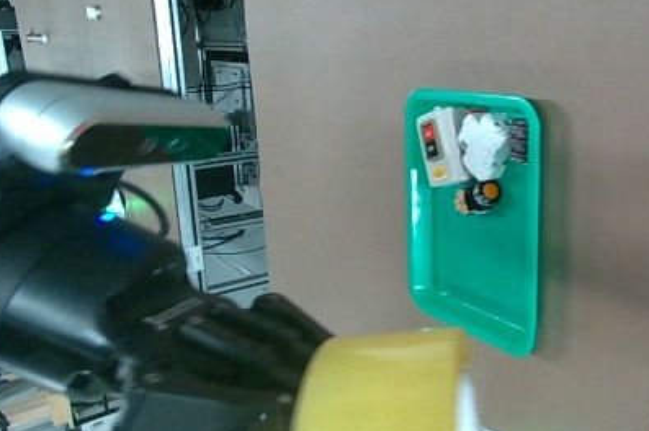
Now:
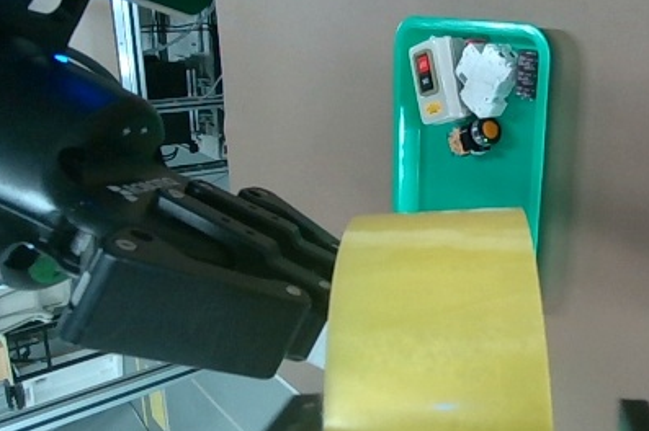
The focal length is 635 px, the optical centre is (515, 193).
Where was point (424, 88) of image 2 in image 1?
[430, 155]
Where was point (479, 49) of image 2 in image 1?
[477, 119]
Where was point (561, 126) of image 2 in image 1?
[553, 187]
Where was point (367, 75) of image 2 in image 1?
[383, 140]
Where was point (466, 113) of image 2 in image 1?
[468, 176]
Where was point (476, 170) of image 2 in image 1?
[480, 228]
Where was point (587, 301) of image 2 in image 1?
[584, 349]
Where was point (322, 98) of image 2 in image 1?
[345, 161]
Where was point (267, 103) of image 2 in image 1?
[297, 165]
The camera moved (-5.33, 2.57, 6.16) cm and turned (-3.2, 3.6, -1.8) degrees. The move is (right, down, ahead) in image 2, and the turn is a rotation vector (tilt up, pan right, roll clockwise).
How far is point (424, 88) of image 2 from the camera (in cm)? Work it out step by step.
Match in image 1: (430, 155)
Lens distortion: small
With the camera's turn undone = (430, 155) rotated by (3.2, -3.6, 1.8) degrees = (390, 115)
Parallax in x = 390 − 424 = -34 px
Pixels from centre = 390 − 515 = -125 px
Depth = (focal length × move right − pixels from centre × move ahead) / parallax = (635 × (-5.33) − (-125) × 6.16) / (-34) = (-3384.55 − (-770)) / (-34) = -2614.55 / (-34) = 76.9 cm
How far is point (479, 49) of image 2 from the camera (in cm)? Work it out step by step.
Match in image 1: (477, 119)
Lens distortion: small
With the camera's turn undone = (477, 119) rotated by (3.2, -3.6, 1.8) degrees = (439, 80)
Parallax in x = 439 − 479 = -40 px
Pixels from centre = 439 − 515 = -76 px
Depth = (focal length × move right − pixels from centre × move ahead) / parallax = (635 × (-5.33) − (-76) × 6.16) / (-40) = (-3384.55 − (-468.16)) / (-40) = -2916.39 / (-40) = 72.9 cm
